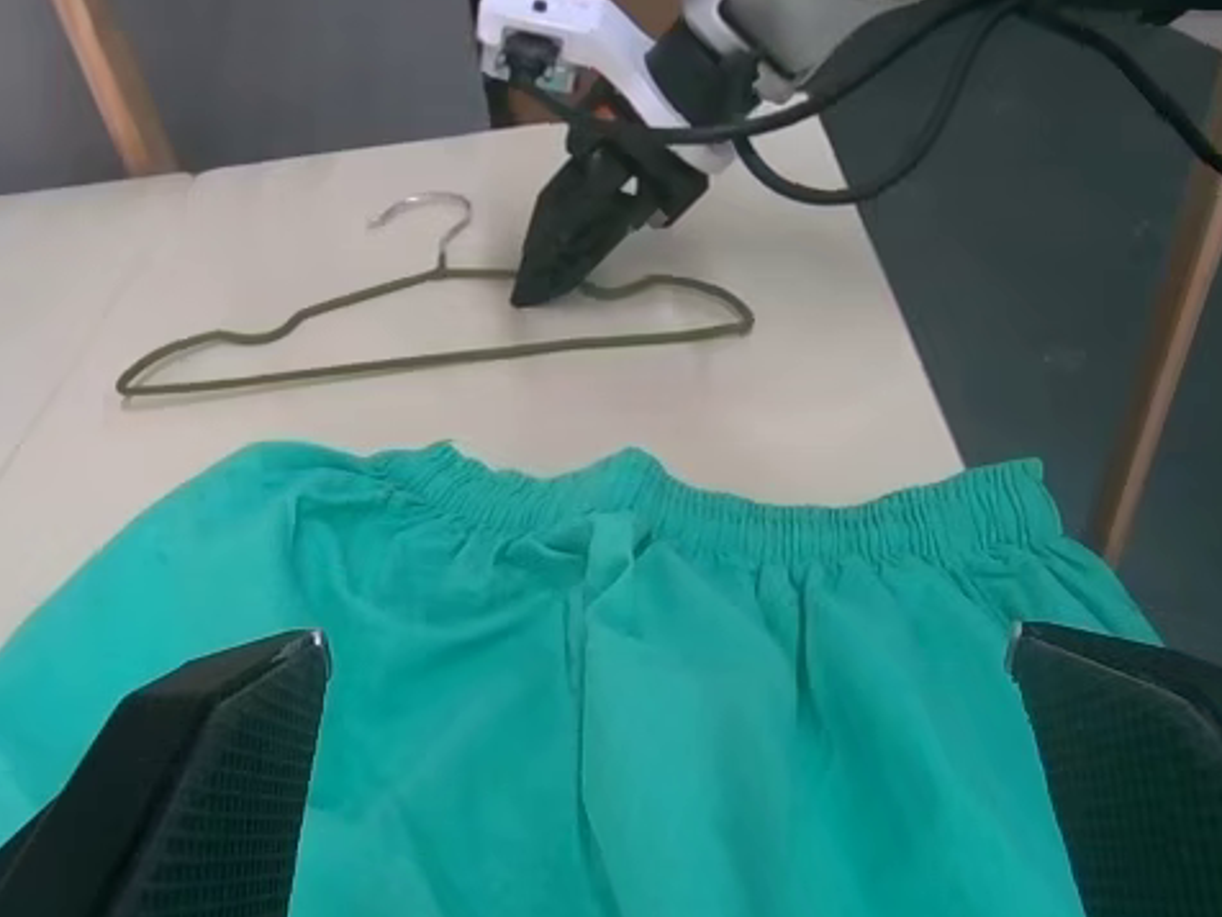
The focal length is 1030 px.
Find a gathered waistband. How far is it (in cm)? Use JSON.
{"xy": [992, 507], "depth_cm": 27.8}
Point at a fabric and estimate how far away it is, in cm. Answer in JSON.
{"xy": [684, 884], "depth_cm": 21.0}
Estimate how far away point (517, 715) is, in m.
0.26
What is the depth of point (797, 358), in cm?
39.4
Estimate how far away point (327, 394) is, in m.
0.43
